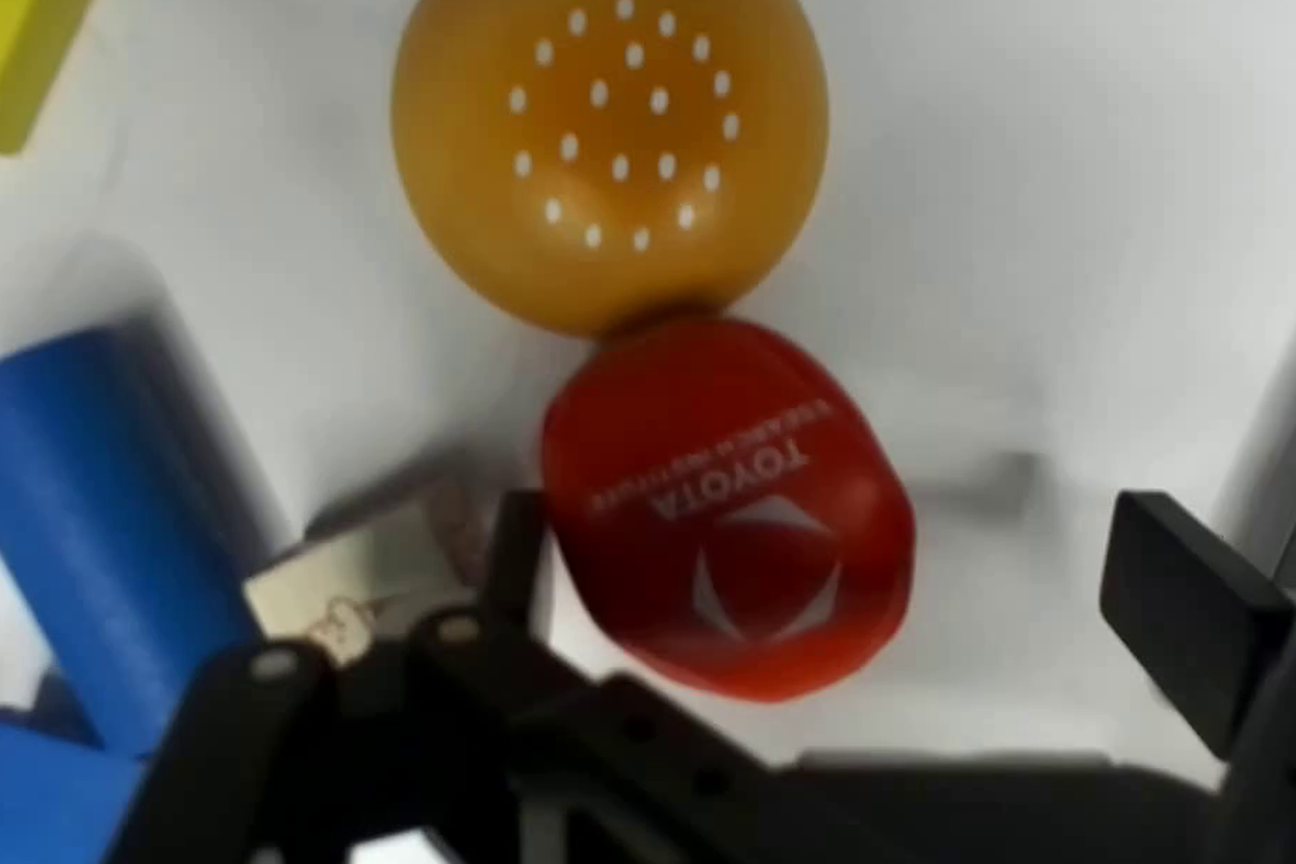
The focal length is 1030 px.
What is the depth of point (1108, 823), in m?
0.089
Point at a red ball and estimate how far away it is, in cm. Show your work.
Position in the image: (729, 507)
Endpoints: (627, 332), (821, 689)
Span in pixels = sqrt((821 - 627)^2 + (689 - 332)^2) = 406 px
Actual span ≈ 6.0 cm
Distance = focal length * actual span / span in pixels = 1030 * 6.0 / 406 = 15.2 cm
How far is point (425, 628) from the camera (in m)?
0.115
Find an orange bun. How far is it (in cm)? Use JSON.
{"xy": [608, 114], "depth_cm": 14.8}
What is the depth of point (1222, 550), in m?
0.135
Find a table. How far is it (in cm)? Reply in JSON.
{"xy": [1061, 185], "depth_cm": 18.1}
